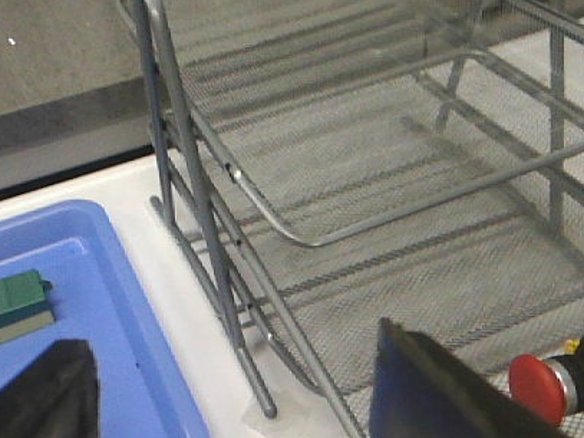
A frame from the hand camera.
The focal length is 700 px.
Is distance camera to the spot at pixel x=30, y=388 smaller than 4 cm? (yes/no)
no
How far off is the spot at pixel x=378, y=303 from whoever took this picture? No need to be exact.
56 cm
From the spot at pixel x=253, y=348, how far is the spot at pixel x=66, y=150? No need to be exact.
31 cm
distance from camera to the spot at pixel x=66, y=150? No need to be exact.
70 cm
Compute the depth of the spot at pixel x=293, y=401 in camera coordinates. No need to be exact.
50 cm
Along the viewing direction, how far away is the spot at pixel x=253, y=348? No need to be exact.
54 cm
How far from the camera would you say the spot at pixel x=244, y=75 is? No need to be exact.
56 cm
